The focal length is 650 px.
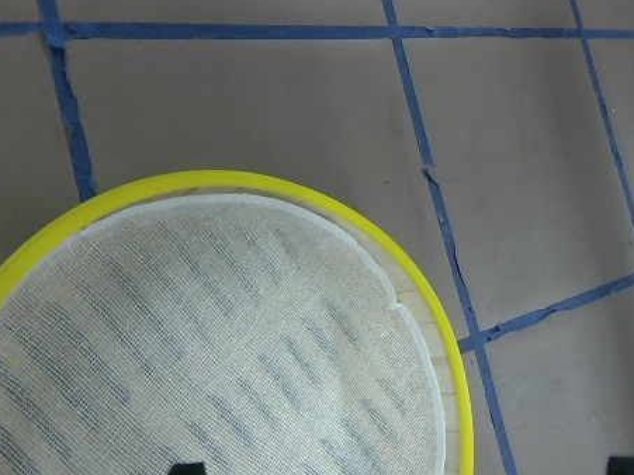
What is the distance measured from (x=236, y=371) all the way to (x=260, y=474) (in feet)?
0.148

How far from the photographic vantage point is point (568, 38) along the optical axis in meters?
0.600

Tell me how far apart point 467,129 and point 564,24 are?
0.185 meters

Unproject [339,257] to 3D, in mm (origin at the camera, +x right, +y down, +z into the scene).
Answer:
(11, 10, 304)

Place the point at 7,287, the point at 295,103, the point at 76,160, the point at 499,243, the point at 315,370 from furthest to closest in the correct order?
the point at 499,243
the point at 295,103
the point at 76,160
the point at 315,370
the point at 7,287

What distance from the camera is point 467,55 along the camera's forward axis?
523 mm

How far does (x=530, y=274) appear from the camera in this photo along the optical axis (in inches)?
20.24

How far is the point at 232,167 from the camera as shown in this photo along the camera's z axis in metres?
0.399

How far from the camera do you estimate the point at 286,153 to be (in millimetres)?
419

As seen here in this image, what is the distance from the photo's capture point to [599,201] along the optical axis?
0.578 meters

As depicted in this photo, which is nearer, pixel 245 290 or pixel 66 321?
pixel 66 321

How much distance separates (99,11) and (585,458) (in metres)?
0.472

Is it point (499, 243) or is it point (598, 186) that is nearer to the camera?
point (499, 243)

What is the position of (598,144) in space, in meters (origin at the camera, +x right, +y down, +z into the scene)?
(0.261, -0.087, 0.593)

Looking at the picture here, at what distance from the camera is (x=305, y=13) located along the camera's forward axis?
1.472ft

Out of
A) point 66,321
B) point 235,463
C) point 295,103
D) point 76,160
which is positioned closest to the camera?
point 66,321

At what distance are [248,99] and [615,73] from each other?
405 mm

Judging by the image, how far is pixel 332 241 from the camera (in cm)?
29.7

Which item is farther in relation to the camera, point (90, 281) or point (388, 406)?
point (388, 406)

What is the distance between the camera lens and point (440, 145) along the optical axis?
490mm

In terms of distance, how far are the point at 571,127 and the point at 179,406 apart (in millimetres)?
452

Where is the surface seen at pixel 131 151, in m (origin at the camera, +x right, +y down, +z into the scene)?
(-0.103, -0.048, 0.369)

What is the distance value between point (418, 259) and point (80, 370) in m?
0.265
